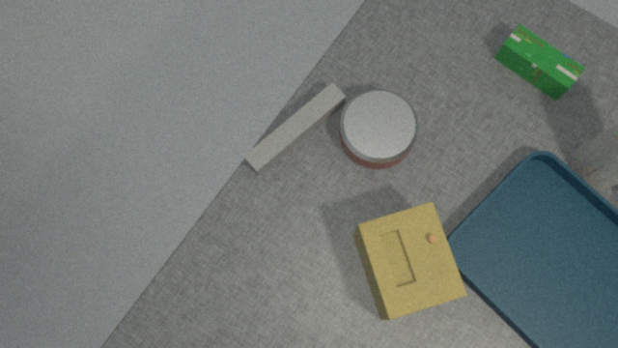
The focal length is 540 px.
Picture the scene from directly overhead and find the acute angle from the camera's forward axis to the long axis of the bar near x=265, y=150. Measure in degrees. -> 51
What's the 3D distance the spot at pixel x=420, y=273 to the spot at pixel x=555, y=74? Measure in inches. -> 11
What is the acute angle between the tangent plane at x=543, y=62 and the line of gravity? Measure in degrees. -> 89
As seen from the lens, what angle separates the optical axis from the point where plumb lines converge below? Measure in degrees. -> 15
